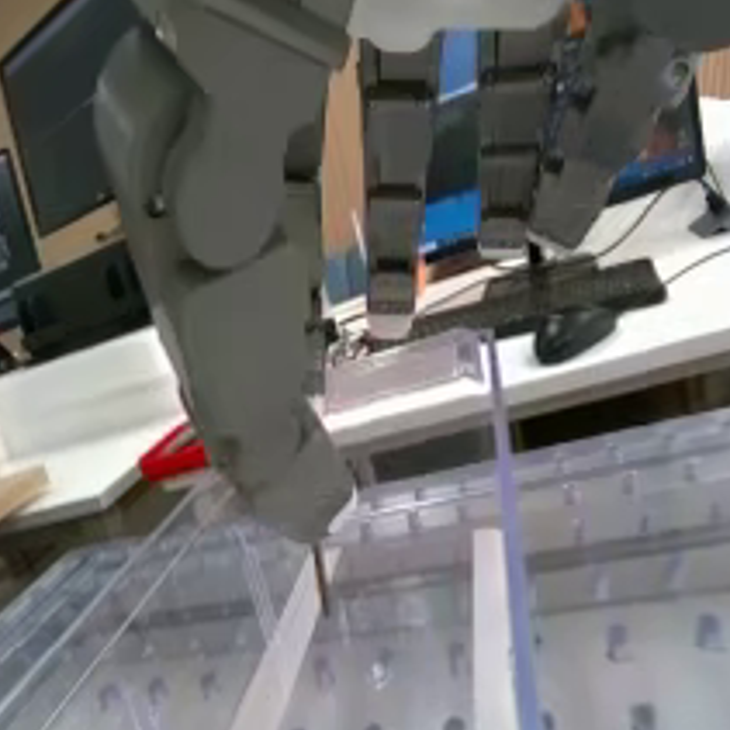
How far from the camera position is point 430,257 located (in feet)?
2.992

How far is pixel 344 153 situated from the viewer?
2.577 metres

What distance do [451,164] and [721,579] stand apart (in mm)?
798

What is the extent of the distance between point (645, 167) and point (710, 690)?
78.6 cm

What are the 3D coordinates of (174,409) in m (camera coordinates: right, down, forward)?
(-0.379, 0.068, 0.950)

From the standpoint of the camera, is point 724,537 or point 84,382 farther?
point 84,382

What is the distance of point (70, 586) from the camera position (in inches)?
11.77

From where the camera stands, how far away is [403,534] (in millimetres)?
231

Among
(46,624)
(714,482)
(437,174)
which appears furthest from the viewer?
(437,174)

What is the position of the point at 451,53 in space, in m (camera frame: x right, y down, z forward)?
(0.156, -0.424, 0.852)

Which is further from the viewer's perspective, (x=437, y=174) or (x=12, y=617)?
(x=437, y=174)

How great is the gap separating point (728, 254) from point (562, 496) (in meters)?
0.637

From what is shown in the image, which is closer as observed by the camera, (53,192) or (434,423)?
(434,423)

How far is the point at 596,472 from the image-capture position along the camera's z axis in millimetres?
221

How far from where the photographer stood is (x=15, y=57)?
112.8 cm

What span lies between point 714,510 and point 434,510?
0.383 feet

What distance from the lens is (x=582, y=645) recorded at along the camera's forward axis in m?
0.153

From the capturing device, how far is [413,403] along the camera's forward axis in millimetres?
224

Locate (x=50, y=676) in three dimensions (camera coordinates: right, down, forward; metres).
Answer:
(-0.151, 0.112, 0.228)

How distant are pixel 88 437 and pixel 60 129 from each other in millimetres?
543

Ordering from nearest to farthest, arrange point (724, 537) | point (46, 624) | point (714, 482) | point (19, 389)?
1. point (724, 537)
2. point (714, 482)
3. point (46, 624)
4. point (19, 389)

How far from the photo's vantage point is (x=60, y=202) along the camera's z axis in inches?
45.08

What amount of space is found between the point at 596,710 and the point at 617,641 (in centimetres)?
2.2
